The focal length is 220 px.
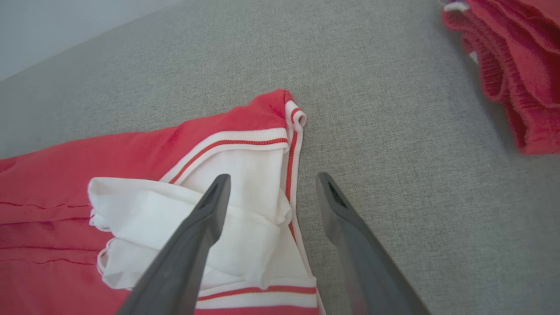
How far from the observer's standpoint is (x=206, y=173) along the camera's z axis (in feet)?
0.520

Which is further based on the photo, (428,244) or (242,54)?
(242,54)

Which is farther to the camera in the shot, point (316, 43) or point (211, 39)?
point (211, 39)

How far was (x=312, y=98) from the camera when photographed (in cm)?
17.6

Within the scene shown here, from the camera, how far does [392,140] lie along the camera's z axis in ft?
0.501

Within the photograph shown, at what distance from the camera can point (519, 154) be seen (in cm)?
13.3

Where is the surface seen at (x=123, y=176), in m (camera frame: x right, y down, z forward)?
(-0.134, 0.001, 0.182)

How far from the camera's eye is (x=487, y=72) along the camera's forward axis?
5.46 inches

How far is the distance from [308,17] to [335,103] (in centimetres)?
10.7

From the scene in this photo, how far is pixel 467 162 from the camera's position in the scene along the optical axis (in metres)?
0.139

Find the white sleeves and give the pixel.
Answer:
(174, 218)

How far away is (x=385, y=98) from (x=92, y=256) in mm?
266

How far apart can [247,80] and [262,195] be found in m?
0.115

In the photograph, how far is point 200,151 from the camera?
0.527ft

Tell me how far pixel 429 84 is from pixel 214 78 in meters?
0.185

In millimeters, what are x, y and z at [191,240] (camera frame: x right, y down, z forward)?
(-30, 22, 73)

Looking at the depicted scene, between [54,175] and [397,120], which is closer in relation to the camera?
[397,120]

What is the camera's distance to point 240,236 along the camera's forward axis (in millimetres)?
132
